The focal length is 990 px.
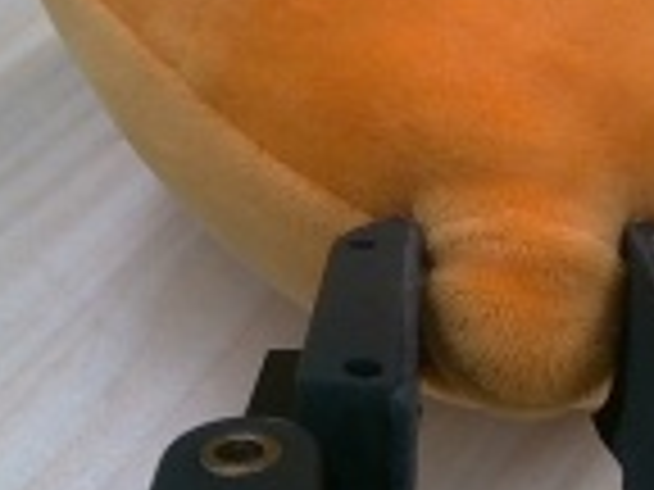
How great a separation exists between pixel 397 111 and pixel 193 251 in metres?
0.090

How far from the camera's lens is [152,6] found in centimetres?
10.4

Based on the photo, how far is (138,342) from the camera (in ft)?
0.552

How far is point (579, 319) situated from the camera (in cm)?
8.9

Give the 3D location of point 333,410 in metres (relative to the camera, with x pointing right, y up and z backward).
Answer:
(0.001, -0.012, -0.073)

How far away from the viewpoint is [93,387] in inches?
6.46

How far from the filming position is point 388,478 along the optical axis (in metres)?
0.073

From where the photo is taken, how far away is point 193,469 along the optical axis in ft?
0.226

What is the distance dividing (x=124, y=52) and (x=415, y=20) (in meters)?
0.035

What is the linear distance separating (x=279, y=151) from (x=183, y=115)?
0.012 m

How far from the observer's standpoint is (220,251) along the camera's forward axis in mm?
177

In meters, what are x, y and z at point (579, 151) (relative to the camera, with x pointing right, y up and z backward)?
(0.024, 0.009, -0.090)

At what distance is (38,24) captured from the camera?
211 mm

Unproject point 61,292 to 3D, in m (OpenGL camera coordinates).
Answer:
(-0.045, -0.008, -0.175)

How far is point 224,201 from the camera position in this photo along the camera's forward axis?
111 mm

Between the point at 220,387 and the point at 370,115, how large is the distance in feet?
0.261
